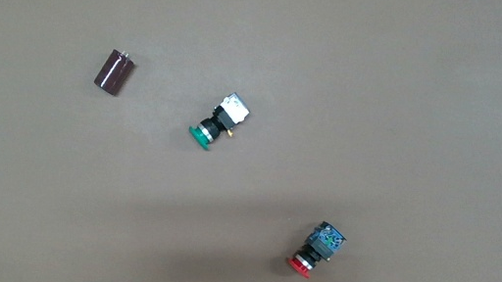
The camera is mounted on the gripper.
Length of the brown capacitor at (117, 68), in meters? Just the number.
0.054

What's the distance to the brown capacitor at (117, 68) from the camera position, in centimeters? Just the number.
48.4

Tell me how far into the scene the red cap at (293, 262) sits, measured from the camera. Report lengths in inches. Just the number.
20.9

